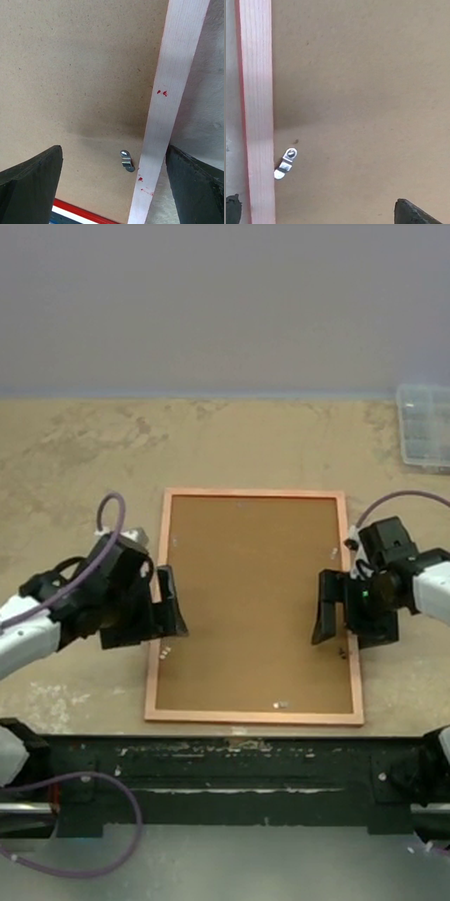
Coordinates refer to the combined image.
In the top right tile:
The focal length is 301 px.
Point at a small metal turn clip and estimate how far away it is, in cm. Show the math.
Location: (284, 164)
Opposite edges: (277, 179), (294, 148)
Apparent size = √((294 - 277)² + (179 - 148)²) = 35 px
Actual size ≈ 2.6 cm
Distance = focal length × actual size / apparent size = 301 × 2.6 / 35 = 22.4 cm
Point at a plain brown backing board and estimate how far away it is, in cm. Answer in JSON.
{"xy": [418, 88], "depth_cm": 22.9}
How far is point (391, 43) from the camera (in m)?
0.204
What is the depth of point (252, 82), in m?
0.179
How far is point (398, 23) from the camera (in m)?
0.200
